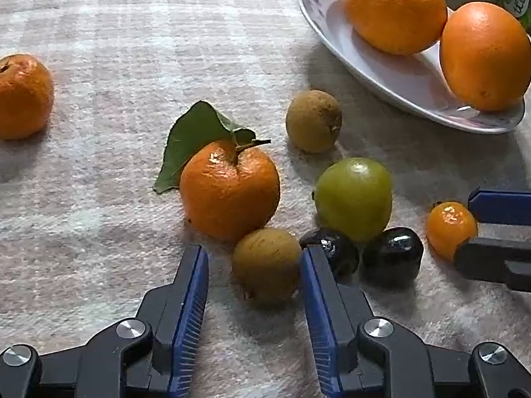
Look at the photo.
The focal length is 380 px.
Drag the green fruit at <354, 200> horizontally toward the nearest side edge of the frame. Which of its sides is at the front, left or right?
Answer:
right
Where should a robot be, right or left of the green fruit at <354, 200>, to push it away from the side edge of the picture it's nearest?
Answer:
right
